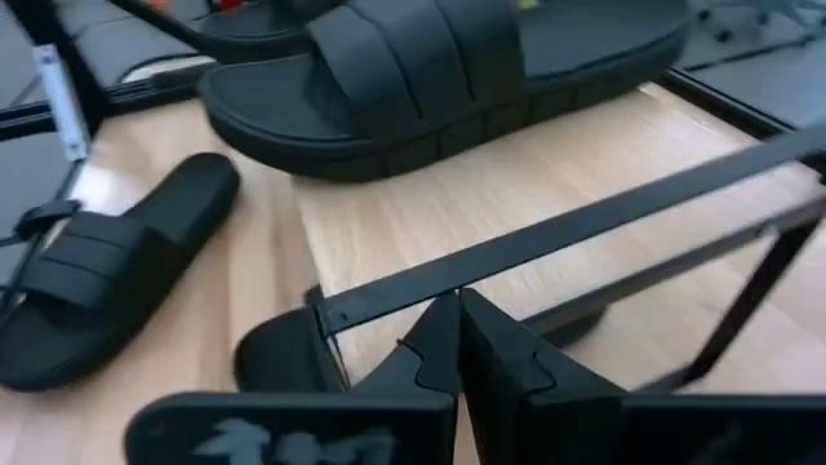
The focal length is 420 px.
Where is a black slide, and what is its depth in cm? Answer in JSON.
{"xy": [431, 75], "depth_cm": 18.2}
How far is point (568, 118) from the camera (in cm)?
22.6
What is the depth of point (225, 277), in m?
0.36
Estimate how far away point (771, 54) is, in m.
2.39
